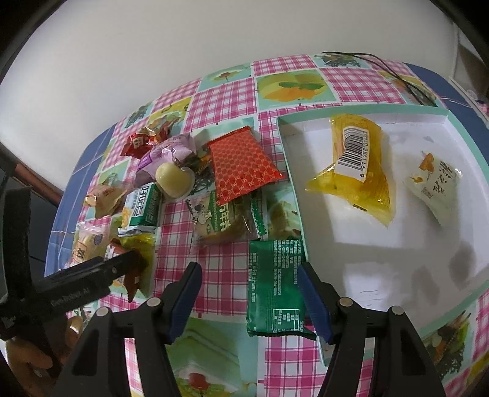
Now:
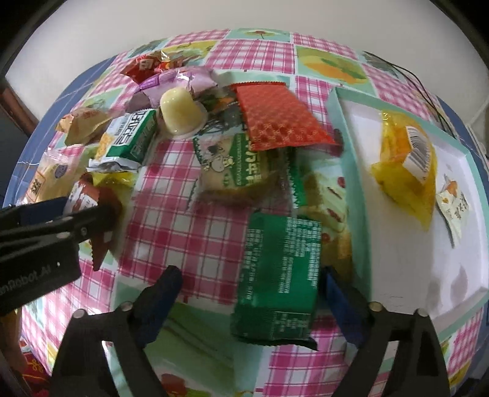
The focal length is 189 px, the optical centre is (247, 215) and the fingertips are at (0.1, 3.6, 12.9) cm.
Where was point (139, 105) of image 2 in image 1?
[143, 179]
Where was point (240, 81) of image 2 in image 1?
[213, 137]
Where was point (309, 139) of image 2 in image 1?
[260, 181]
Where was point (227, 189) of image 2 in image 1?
[210, 235]
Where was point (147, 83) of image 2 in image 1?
[143, 162]
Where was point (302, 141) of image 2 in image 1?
[254, 185]
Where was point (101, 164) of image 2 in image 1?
[127, 231]
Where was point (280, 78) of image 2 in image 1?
[245, 121]
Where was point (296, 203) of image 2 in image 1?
[258, 233]
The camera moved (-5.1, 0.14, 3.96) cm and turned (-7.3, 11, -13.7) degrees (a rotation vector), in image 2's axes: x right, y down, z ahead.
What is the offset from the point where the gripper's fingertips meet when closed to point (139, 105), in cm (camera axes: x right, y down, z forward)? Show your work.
Match in image 1: (143, 179)
Lens distortion: too large to triangulate
Estimated depth ≈ 14.3 cm
Right of the camera ≈ -10.9 cm
Down from the camera ≈ -11.1 cm
Offset = (right, down, depth) − fingertips = (-10.9, -11.1, 14.3) − (0.1, 3.6, 12.9) = (-11.0, -14.7, 1.4) cm
Would closing now pinch that exact spot? no
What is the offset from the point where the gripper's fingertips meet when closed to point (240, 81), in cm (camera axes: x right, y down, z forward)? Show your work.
Match in image 1: (213, 137)
Lens distortion: large, but it has little effect on this depth
Without the rotation = (213, 137) rotated by (7.3, -11, 13.7) degrees = (196, 91)
Disparity in x = 196 − 240 = -44 px
Pixels from centre = 196 − 247 = -51 px
Depth = (focal length × move right − pixels from centre × move ahead) ÷ disparity = (189 × (-5.1) − (-51) × 3.96) ÷ (-44) = (-963.9 − (-201.96)) ÷ (-44) = -761.94 ÷ (-44) = 17.3 cm
Right of the camera ≈ -0.9 cm
Down from the camera ≈ -15.1 cm
Offset = (right, down, depth) − fingertips = (-0.9, -15.1, 17.3) − (0.1, 3.6, 12.9) = (-1.0, -18.7, 4.4) cm
Would closing now pinch that exact spot? no
